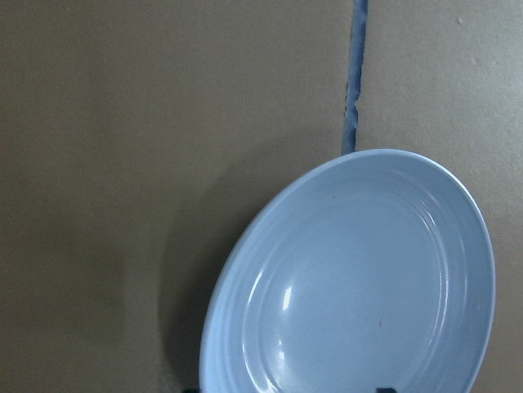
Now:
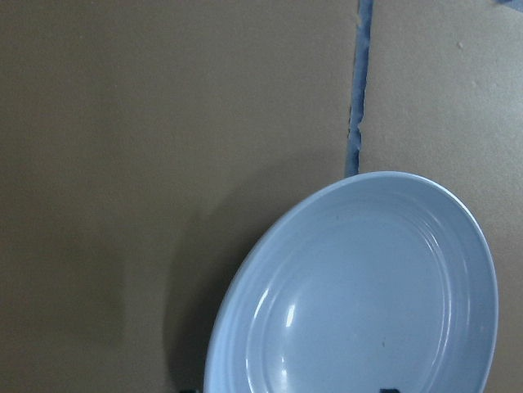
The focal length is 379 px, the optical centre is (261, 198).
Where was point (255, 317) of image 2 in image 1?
[250, 298]
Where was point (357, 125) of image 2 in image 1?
[354, 103]
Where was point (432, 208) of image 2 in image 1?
[430, 187]
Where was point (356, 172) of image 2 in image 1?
[353, 150]
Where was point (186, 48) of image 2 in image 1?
[177, 22]
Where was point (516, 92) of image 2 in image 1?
[516, 69]
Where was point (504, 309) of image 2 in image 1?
[501, 290]
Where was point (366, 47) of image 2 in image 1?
[363, 22]
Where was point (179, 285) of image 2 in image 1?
[173, 265]
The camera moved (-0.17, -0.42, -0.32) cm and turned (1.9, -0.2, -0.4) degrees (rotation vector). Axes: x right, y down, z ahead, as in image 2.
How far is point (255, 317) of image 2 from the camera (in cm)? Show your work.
Same point in image 1: (250, 298)
Lens distortion: small
Corrected for the turn = (250, 298) rotated by (-1.9, 0.2, 0.4) degrees = (250, 311)
Disparity in y = 311 - 317 = -6 px, too small to triangulate
Depth ~ 19.6 cm
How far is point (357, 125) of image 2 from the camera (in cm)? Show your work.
Same point in image 1: (354, 103)
Lens distortion: small
Corrected for the turn = (354, 103) rotated by (-1.9, 0.2, 0.4) degrees = (355, 117)
Disparity in y = 117 - 125 = -8 px, too small to triangulate
Depth ~ 22.2 cm
